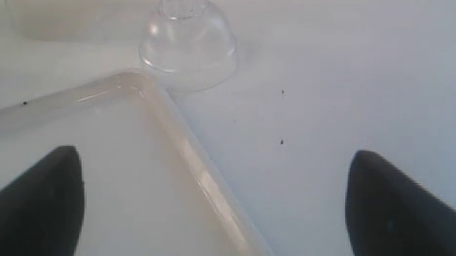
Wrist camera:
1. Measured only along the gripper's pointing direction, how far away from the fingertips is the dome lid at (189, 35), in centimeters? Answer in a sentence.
Ignoring sideways offset, the dome lid at (189, 35) is ahead of the fingertips along the gripper's pointing direction by 27.5 cm.
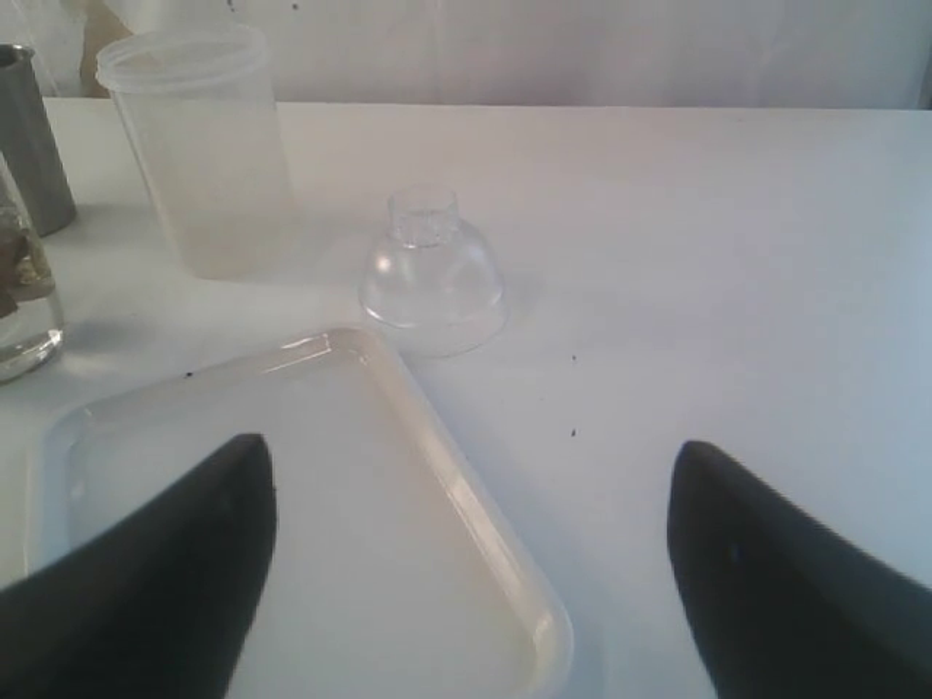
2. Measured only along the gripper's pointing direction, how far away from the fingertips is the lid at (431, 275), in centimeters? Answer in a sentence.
Ignoring sideways offset, the lid at (431, 275) is ahead of the fingertips along the gripper's pointing direction by 28.2 cm.
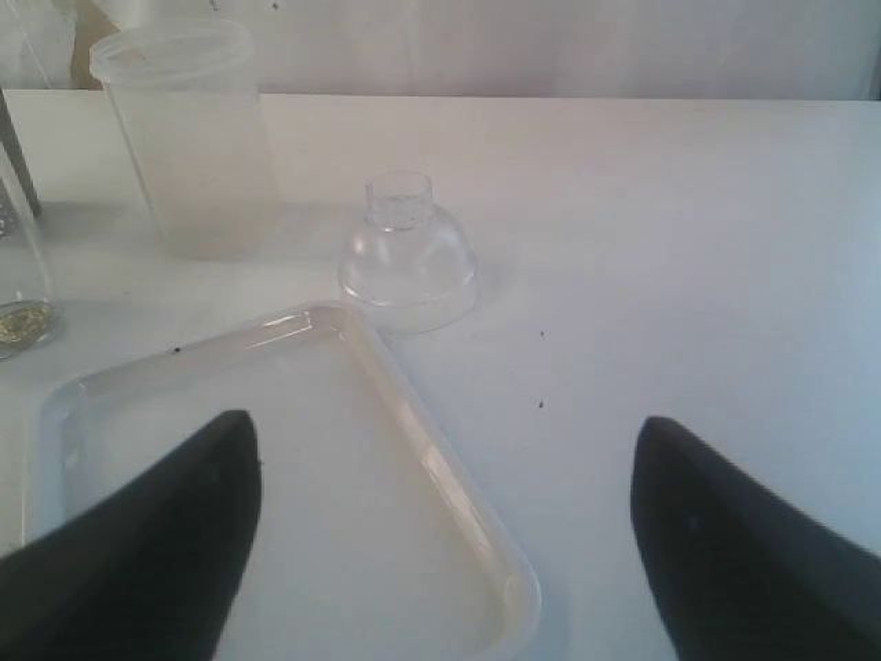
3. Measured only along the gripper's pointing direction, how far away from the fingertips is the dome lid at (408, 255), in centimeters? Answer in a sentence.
Ignoring sideways offset, the dome lid at (408, 255) is ahead of the fingertips along the gripper's pointing direction by 27.5 cm.
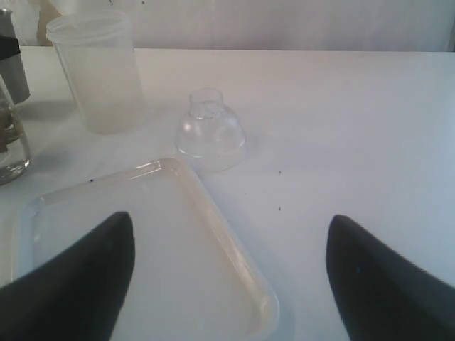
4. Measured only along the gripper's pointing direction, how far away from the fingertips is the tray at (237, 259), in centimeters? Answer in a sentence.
Ignoring sideways offset, the tray at (237, 259) is ahead of the fingertips along the gripper's pointing direction by 14.6 cm.
